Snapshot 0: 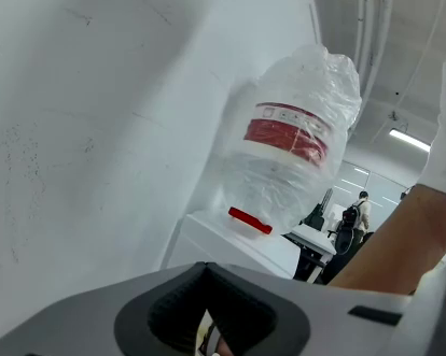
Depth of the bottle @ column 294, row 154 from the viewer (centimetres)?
Roughly 30.3 centimeters

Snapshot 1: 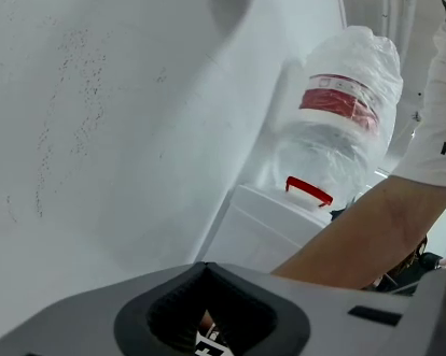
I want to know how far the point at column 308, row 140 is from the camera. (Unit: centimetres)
Roughly 30.3 centimeters

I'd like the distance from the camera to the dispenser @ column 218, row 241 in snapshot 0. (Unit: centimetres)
Roughly 31.8 centimeters

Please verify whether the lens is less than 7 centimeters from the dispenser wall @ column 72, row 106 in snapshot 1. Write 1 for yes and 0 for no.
0

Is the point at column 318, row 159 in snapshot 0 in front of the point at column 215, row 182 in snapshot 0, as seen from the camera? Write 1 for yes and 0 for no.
1

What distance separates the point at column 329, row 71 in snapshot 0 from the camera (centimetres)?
Roughly 27.9 centimeters

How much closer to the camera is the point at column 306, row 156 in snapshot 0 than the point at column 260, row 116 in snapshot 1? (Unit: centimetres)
4.6 centimeters

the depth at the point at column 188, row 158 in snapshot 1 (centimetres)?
Roughly 24.0 centimeters

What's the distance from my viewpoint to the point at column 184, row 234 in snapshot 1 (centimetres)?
Roughly 30.1 centimeters

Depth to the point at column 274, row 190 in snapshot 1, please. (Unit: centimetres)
Roughly 38.1 centimeters

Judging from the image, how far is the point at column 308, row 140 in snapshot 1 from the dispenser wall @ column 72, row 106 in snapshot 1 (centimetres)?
Roughly 36.3 centimeters

